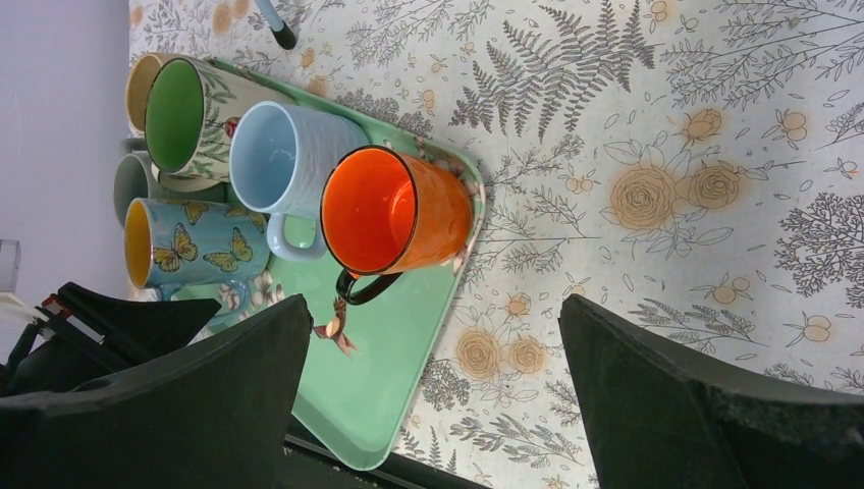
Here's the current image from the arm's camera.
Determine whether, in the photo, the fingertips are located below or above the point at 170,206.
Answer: Below
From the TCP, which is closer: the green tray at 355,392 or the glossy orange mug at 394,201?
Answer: The glossy orange mug
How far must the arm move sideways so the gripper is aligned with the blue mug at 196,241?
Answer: 221 mm left
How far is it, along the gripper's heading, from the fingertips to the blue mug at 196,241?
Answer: 183 mm
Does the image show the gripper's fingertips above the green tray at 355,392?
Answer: Yes
